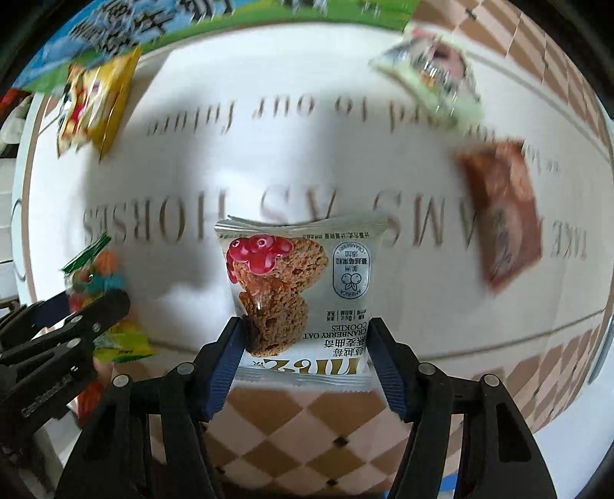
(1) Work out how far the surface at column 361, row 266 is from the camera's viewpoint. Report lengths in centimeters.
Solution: 10.2 cm
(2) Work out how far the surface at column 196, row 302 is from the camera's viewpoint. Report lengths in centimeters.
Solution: 12.7 cm
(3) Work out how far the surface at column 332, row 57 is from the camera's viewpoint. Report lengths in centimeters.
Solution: 9.5 cm
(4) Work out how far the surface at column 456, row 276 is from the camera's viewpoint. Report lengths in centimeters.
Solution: 11.4 cm
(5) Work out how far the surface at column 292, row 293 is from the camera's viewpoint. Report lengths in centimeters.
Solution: 10.0 cm
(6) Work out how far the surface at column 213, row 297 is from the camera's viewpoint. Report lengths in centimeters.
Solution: 12.6 cm
